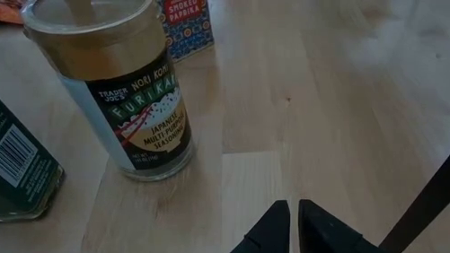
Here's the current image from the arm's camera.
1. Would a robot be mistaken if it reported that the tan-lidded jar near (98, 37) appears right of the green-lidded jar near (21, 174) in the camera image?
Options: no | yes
no
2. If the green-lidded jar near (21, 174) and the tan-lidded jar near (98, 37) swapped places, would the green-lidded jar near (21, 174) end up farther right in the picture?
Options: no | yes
yes
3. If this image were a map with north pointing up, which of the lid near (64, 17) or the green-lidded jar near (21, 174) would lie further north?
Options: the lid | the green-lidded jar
the lid
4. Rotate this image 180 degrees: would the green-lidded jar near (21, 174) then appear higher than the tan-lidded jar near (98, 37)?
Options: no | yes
yes
